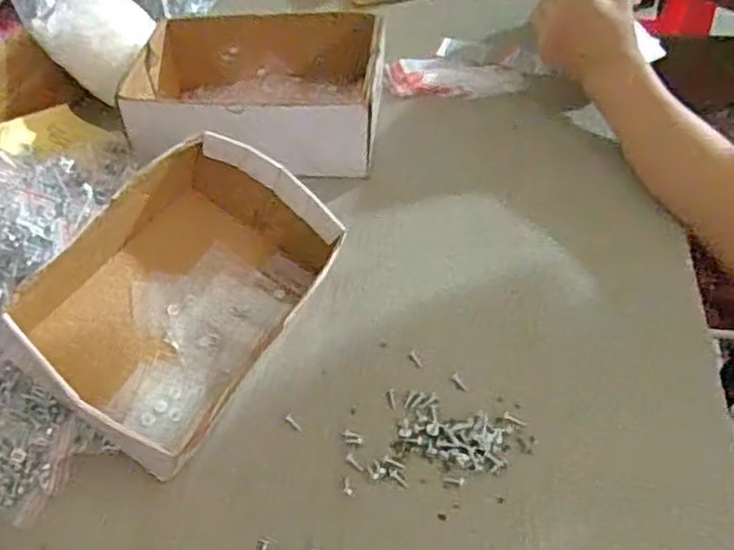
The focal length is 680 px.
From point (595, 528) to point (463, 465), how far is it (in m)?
0.088

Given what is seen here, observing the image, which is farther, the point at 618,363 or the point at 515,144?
the point at 515,144

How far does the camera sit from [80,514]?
45.1cm

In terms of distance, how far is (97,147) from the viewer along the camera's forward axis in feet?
2.522

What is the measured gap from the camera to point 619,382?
1.766 feet

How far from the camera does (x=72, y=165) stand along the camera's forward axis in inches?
25.14

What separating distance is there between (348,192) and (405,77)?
0.691 feet

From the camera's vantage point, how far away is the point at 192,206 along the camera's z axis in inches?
23.24

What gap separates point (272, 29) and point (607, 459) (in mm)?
580

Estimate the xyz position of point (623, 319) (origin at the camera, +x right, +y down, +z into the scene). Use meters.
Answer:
(0.201, 0.038, 0.583)

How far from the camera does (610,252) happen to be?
63.8cm

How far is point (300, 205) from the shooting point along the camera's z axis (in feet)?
1.870

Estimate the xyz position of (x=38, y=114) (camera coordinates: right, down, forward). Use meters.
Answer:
(-0.387, -0.189, 0.762)

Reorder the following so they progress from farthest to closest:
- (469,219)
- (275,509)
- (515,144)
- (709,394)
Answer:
(515,144) > (469,219) > (709,394) > (275,509)

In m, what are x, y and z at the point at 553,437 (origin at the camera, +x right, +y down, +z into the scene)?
(0.129, 0.117, 0.502)

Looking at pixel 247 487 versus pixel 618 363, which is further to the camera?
pixel 618 363

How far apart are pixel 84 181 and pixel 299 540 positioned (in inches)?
15.99

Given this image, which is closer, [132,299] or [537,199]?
[132,299]

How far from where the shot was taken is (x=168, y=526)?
447 mm

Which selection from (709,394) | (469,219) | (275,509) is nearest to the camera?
(275,509)

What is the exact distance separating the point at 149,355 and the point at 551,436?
0.998ft

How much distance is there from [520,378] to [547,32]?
1.254 feet

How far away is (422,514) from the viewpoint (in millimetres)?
454
